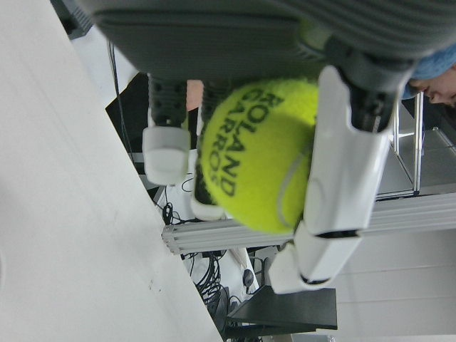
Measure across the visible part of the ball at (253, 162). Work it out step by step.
True span ≈ 4.9 cm
Endpoints: (246, 225), (263, 79)
Span in the image = sqrt((263 - 246)^2 + (225 - 79)^2) = 147 px
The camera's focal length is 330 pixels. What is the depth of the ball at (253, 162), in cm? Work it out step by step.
Distance from the camera = focal length * true span / span in the image = 330 * 4.9 / 147 = 11.0 cm
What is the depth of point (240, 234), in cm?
66.0
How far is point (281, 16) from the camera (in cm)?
7.3
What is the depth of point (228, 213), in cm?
11.5
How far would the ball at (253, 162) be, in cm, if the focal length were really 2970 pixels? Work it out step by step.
Distance from the camera = focal length * true span / span in the image = 2970 * 4.9 / 147 = 99.0 cm
